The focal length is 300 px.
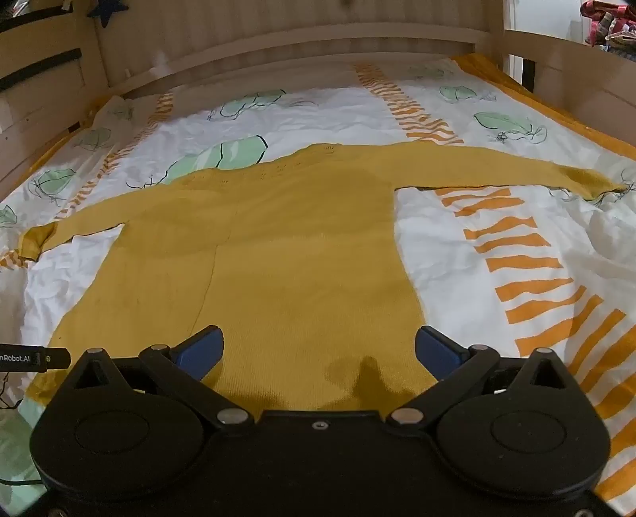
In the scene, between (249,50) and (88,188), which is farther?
(249,50)

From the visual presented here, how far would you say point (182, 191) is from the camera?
446mm

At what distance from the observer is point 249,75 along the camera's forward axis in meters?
1.019

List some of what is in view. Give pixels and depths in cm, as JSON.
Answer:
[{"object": "sheet", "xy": [437, 238], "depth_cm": 28.4}]

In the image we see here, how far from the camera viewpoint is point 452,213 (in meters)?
0.309

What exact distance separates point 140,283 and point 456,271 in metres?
0.326

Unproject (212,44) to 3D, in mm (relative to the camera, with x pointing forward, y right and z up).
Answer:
(987, -481, 960)

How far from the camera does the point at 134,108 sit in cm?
97.3

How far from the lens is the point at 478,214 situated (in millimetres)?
298

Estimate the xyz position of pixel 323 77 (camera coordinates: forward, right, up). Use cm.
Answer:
(92.2, 0.8, 66.2)

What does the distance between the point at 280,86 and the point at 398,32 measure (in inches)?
21.69

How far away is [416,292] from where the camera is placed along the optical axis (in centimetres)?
23.3

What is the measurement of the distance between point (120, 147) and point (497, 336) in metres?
1.087

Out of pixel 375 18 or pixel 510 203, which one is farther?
pixel 375 18

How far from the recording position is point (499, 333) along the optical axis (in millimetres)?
194

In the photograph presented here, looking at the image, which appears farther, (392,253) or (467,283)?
(392,253)

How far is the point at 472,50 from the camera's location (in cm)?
91.7

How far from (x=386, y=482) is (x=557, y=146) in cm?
64.7
